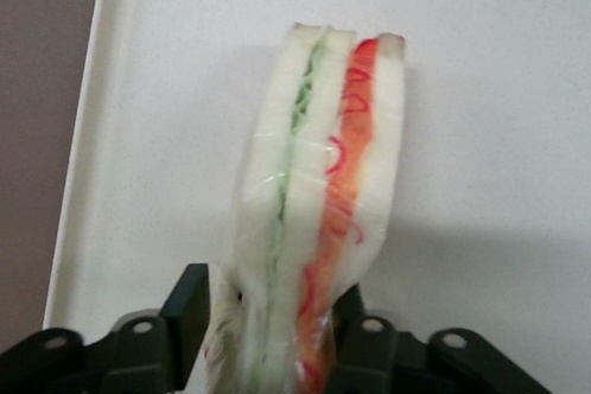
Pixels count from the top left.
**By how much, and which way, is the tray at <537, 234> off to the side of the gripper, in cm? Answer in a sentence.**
The left/right displacement of the tray at <537, 234> relative to the tool tip is 12.0 cm right.

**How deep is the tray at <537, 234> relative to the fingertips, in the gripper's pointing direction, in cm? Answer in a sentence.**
Along the gripper's pointing direction, the tray at <537, 234> lies ahead of the fingertips by 5.1 cm.

